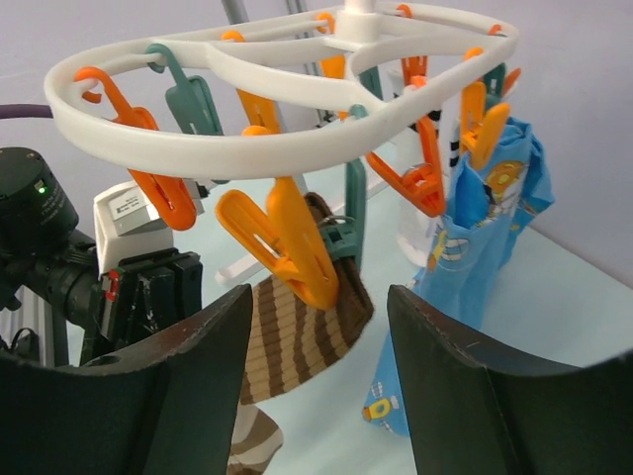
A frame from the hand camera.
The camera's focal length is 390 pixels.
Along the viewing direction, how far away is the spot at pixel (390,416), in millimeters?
~413 millimeters
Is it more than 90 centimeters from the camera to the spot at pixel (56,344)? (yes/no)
no
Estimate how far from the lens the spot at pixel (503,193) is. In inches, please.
~10.2 inches
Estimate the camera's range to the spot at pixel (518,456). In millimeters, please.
~60 millimeters
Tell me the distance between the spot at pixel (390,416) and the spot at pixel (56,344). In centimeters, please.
~53.7 centimeters
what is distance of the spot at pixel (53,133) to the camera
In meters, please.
~0.718 meters
